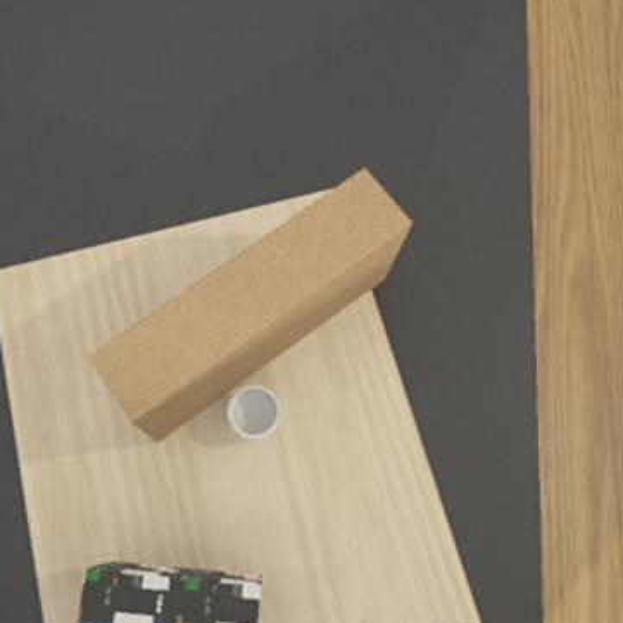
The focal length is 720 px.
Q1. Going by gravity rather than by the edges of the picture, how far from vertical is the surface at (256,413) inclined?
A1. Roughly 90 degrees

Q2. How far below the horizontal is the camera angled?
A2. Roughly 73 degrees

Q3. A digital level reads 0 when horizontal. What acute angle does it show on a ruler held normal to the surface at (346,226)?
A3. Roughly 90 degrees

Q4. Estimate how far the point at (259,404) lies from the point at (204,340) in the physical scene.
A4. Roughly 116 millimeters

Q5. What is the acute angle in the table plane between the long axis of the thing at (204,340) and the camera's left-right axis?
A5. Roughly 37 degrees

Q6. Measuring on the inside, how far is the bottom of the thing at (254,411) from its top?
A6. Roughly 18 millimeters

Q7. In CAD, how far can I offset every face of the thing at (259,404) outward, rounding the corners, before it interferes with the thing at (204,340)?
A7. Roughly 7 millimeters

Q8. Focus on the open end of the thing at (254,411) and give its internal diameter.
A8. Roughly 34 millimeters

